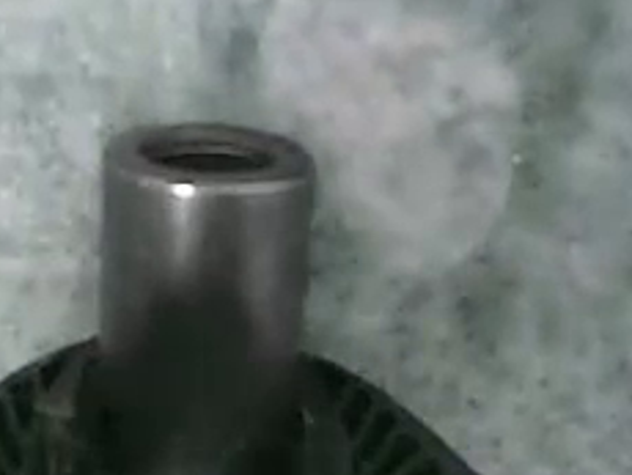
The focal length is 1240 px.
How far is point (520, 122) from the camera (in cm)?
12.9
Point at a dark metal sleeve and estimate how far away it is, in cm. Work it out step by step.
Pixel: (207, 201)
Edge pixels: (99, 332), (299, 340)
Size in pixels = √((299 − 99)² + (340 − 332)²) = 200 px
True size ≈ 1.8 cm
Distance = focal length × true size / size in pixels = 1240 × 1.8 / 200 = 11.2 cm
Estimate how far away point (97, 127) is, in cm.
12.8
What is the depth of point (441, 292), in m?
0.13
